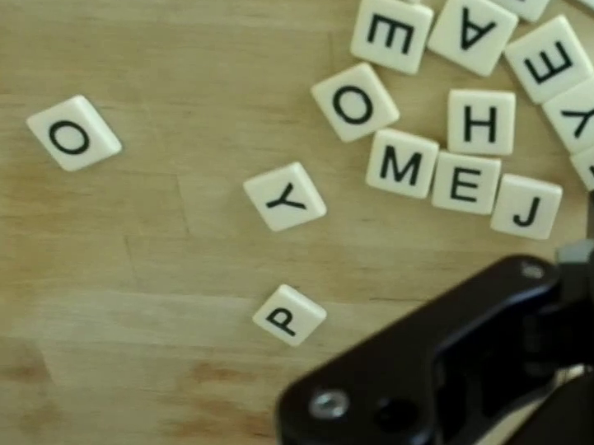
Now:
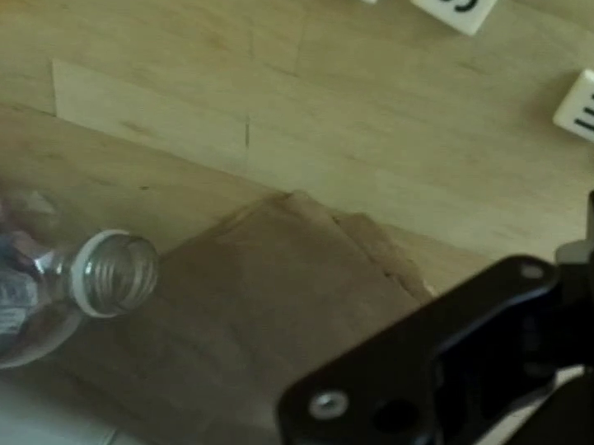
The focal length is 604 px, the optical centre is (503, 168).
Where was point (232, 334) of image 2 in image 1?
out of view
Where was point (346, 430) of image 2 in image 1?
on the gripper
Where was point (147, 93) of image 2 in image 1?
out of view
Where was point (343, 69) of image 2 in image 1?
hidden
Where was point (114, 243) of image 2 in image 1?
out of view
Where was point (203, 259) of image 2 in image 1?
out of view
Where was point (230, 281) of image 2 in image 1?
out of view
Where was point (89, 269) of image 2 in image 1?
out of view
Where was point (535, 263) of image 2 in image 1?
on the gripper
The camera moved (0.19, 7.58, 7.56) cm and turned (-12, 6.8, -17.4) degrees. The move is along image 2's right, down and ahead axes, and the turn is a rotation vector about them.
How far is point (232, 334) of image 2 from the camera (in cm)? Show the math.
Same point in image 1: out of view, so can't triangulate
Depth ≈ 25.3 cm
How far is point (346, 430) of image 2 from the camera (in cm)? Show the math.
Same point in image 1: it moves with the camera, so can't triangulate
Depth ≈ 8.2 cm
